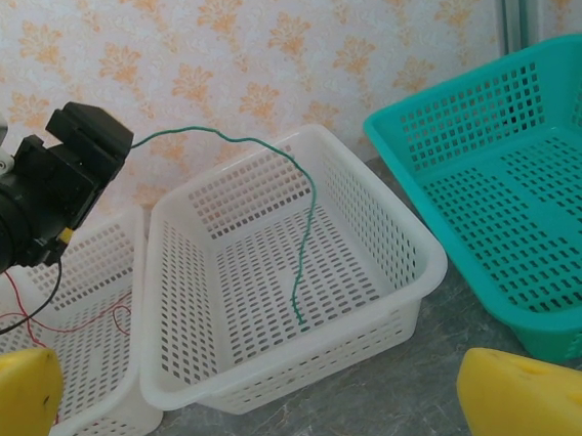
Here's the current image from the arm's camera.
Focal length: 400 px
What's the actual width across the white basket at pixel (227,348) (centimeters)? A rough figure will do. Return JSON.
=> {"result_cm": 26}
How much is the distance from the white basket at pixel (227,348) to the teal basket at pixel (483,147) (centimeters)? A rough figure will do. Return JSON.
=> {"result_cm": 41}
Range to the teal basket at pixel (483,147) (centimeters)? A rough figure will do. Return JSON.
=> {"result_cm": 51}
